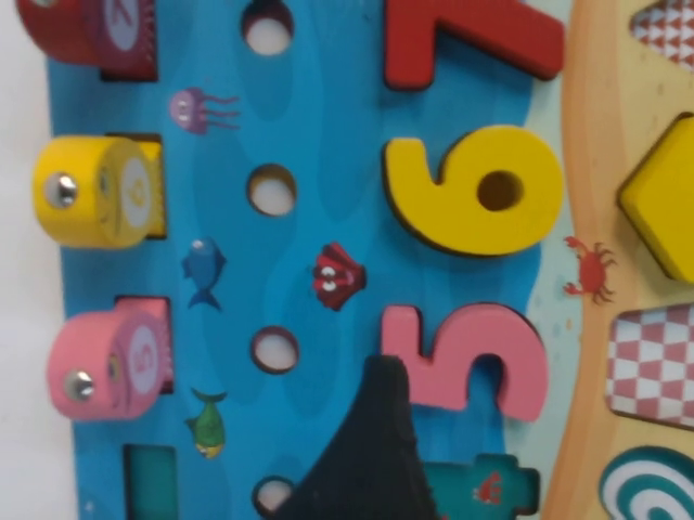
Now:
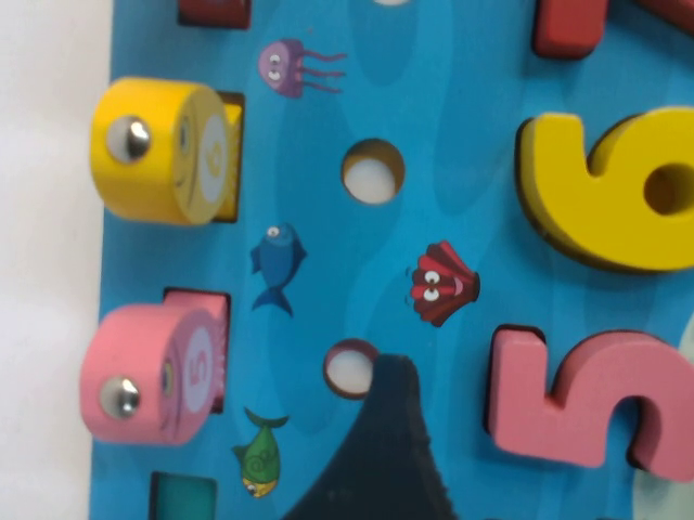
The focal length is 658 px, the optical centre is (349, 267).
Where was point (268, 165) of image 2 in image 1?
[188, 191]
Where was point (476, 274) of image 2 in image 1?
[363, 267]
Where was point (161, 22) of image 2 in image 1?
[91, 83]
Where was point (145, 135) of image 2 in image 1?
[73, 186]
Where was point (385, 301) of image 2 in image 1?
[293, 293]
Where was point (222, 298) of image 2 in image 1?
[162, 301]
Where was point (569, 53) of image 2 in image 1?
[413, 87]
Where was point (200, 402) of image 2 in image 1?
[148, 385]
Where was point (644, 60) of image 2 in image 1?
[476, 86]
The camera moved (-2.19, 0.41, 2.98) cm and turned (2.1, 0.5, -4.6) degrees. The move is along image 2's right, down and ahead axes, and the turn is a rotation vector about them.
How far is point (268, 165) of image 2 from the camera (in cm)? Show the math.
In image 1: (188, 191)
Lens distortion: small
Corrected for the turn = (188, 191) rotated by (-2.1, -0.5, 4.6) degrees = (188, 202)
Disparity in x = 188 − 268 = -80 px
Pixels from centre = 188 − 349 = -161 px
Depth = (focal length × move right − pixels from centre × move ahead) / disparity = (658 × (-2.19) − (-161) × 2.98) / (-80) = (-1441.02 − (-479.78)) / (-80) = -961.24 / (-80) = 12.0 cm
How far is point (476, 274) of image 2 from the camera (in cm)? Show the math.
In image 1: (363, 267)
Lens distortion: small
Corrected for the turn = (363, 267) rotated by (-2.1, -0.5, 4.6) degrees = (356, 292)
Disparity in x = 356 − 476 = -120 px
Pixels from centre = 356 − 349 = 7 px
Depth = (focal length × move right − pixels from centre × move ahead) / disparity = (658 × (-2.19) − 7 × 2.98) / (-120) = (-1441.02 − 20.86) / (-120) = -1461.88 / (-120) = 12.2 cm
